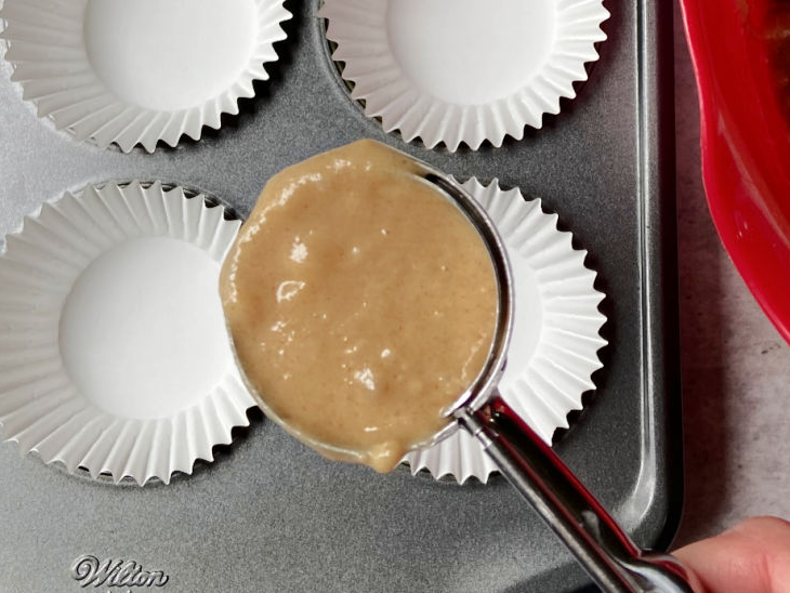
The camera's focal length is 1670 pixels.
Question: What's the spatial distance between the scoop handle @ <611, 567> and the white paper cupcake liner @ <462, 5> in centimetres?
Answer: 15.9 cm

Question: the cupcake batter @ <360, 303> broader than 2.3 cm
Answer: yes

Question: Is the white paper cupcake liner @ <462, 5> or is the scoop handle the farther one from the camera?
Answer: the white paper cupcake liner

